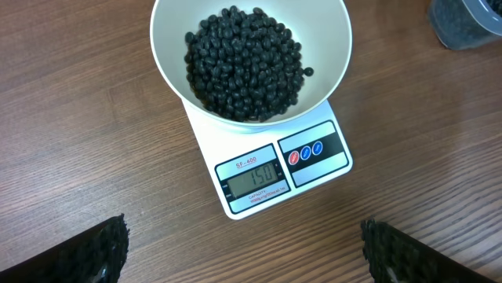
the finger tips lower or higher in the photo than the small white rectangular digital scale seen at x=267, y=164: lower
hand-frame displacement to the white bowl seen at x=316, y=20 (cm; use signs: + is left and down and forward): -6.4, -7.0, 20.8
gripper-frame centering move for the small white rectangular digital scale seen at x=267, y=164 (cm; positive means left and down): -1.7, 7.0
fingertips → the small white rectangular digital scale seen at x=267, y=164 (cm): 18.0
